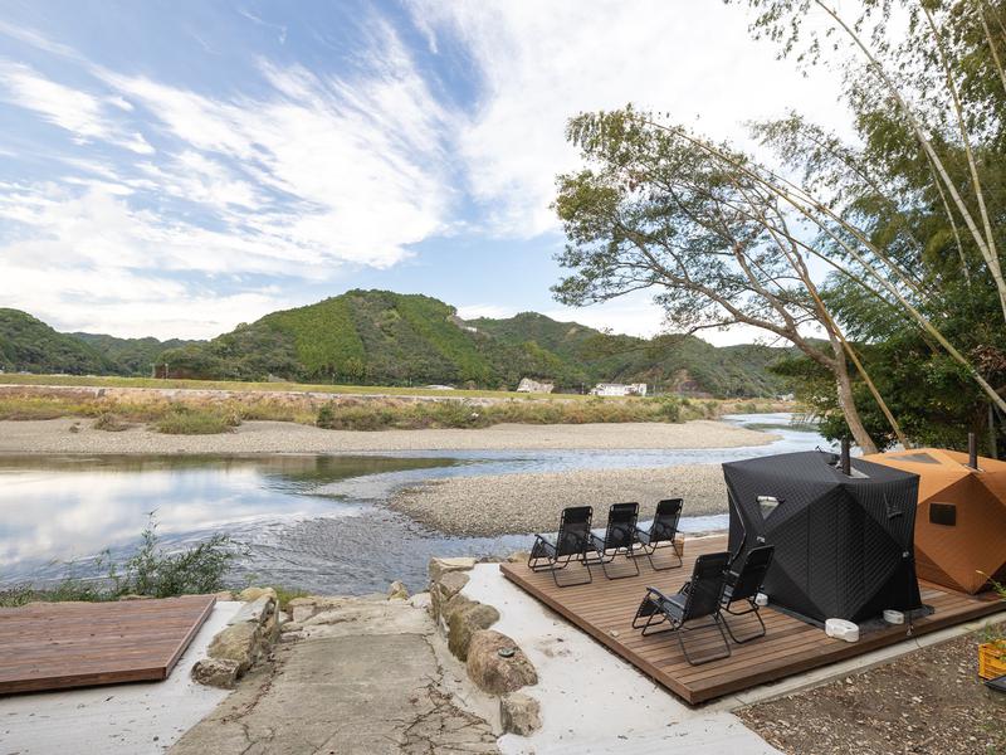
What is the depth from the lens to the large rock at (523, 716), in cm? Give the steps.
Edges: (520, 692), (520, 736)
Physical size parallel to the image plane ~ 28.9 cm
Apparent size = 736 - 692 = 44 px
Focal length ~ 530 px
Distance = focal length * physical size / apparent size = 530 * 28.9 / 44 = 348.1 cm
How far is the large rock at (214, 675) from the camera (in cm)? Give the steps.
Edges: (191, 671), (238, 675)
Physical size parallel to the image plane ~ 36.7 cm
Apparent size = sqrt((238 - 191)**2 + (675 - 671)**2) = 47 px
Distance = focal length * physical size / apparent size = 530 * 36.7 / 47 = 413.9 cm
